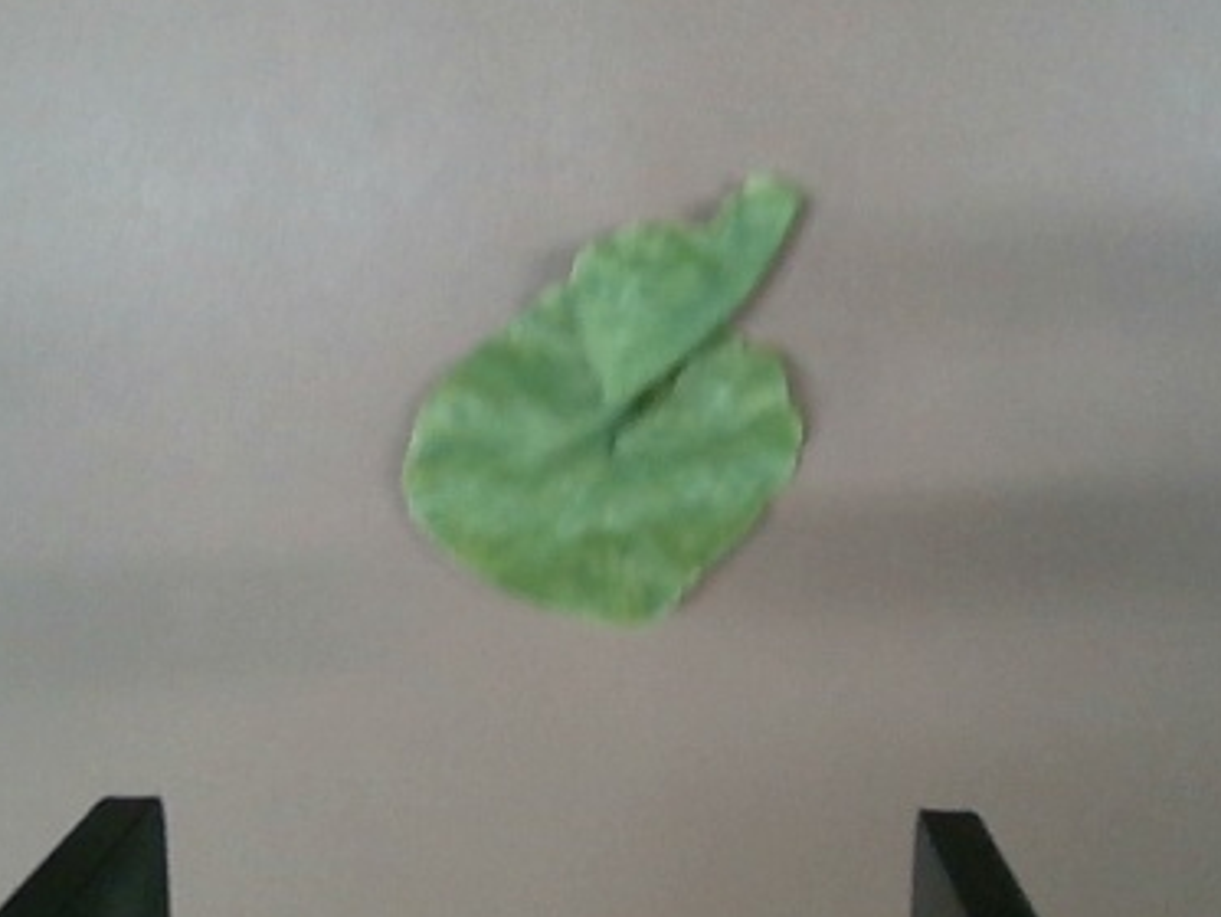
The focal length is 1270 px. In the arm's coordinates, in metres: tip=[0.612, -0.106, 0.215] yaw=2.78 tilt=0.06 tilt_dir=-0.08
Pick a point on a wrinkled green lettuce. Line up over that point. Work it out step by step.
Wrinkled green lettuce: at (617, 440)
Going straight down, the gripper lands at: (631, 522)
Gap right in the image ≈ -0.004 m
Gap up in the image ≈ 0.025 m
Image right, in the arm's axes = (cos(yaw), sin(yaw)) = (cos(2.78), sin(2.78)) = (-0.935, 0.354)
Image up, in the arm's axes = (-sin(yaw), cos(yaw)) = (-0.354, -0.935)
Move = gap right × image right + gap up × image up = -0.004 × (-0.935, 0.354) + 0.025 × (-0.354, -0.935) = (-0.005, -0.025) m
Target = tip + move = (0.612, -0.106) + (-0.005, -0.025) = (0.607, -0.131) m
Distance to move = √((-0.005)² + (-0.025)²) = 0.025 m
Lined up to begin with (within 0.02 m)? 0.025 ≥ 0.02, so no
